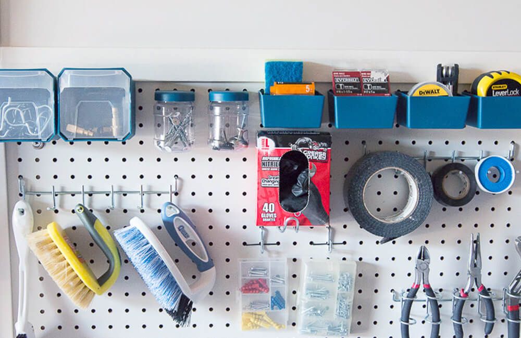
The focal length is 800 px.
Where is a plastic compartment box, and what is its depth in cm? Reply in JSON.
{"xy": [432, 111], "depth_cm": 112.1}
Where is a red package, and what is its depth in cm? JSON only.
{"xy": [293, 178], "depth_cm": 115.7}
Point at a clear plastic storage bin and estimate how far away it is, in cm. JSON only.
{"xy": [96, 104], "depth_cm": 110.4}
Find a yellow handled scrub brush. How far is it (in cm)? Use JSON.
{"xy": [73, 260], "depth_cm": 111.9}
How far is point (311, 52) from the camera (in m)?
1.166
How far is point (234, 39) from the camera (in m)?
1.160
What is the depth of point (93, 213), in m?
1.184
